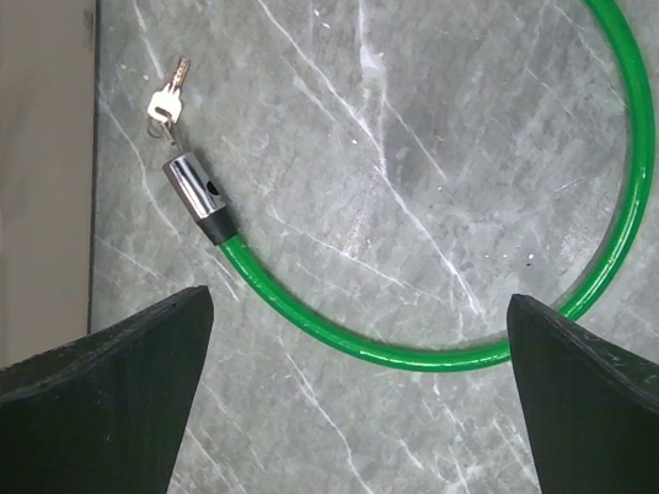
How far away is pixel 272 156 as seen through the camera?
333 mm

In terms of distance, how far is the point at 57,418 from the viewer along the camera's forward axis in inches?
3.28

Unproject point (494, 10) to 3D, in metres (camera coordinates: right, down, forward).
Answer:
(0.090, -0.128, 0.277)

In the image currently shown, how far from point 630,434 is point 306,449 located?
34.4cm

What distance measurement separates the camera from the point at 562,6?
26.8 cm

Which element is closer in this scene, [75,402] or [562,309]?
[75,402]

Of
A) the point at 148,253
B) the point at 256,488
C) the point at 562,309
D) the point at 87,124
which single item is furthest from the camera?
the point at 256,488

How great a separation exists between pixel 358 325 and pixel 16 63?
23.6cm

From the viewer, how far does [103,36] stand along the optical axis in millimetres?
339

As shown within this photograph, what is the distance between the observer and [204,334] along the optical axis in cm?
14.7

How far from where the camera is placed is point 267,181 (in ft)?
1.111

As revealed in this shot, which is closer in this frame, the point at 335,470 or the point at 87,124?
the point at 87,124

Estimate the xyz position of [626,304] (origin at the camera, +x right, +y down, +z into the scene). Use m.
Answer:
(0.179, 0.035, 0.303)

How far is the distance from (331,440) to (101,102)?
0.276 m

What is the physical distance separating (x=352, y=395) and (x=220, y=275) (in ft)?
0.397

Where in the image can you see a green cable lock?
(641, 177)

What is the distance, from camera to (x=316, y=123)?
32.0 centimetres

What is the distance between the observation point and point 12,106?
274mm
